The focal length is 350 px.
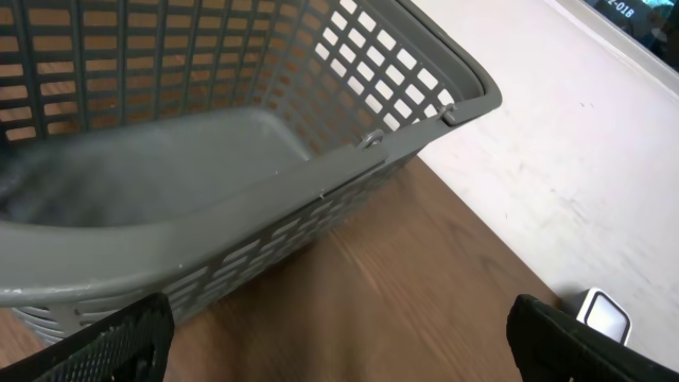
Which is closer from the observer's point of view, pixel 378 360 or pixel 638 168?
pixel 378 360

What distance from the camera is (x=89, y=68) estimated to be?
0.32m

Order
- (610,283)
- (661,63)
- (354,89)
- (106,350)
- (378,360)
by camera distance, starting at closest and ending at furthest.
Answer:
(106,350), (378,360), (354,89), (661,63), (610,283)

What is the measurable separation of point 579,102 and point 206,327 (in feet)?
2.08

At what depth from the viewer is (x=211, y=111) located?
476mm

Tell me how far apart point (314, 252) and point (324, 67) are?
0.25 meters

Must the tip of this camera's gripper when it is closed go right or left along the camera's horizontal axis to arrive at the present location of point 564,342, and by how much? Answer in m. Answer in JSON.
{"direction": "right", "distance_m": 0.048}

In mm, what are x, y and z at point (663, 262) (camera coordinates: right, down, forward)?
(526, 116, 558)

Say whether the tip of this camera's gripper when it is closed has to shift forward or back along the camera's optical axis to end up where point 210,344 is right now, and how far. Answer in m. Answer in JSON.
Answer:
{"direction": "forward", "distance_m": 0.239}

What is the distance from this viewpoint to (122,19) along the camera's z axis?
1.011 feet

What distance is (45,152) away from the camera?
0.34m

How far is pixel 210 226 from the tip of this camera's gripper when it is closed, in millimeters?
53

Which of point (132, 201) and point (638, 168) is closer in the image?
point (132, 201)

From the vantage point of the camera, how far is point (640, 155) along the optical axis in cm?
53.5

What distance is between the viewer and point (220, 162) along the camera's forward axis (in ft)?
1.45

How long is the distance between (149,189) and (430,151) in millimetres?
553

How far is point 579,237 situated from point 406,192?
0.32 metres

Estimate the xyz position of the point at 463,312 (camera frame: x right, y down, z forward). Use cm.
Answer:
(18.5, 18.5, 52.4)

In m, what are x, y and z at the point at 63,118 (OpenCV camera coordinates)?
(-0.279, -0.073, 0.340)

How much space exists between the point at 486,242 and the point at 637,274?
244 mm

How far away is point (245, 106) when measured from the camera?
1.668 feet

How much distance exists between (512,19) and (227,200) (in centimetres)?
63.6

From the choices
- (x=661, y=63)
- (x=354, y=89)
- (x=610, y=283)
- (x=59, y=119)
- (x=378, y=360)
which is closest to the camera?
(x=59, y=119)

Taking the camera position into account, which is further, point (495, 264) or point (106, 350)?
point (495, 264)

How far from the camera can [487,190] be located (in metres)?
0.70

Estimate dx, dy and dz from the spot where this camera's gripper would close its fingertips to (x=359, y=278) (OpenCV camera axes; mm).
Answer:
(24, 85, 374)

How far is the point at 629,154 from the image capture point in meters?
0.54
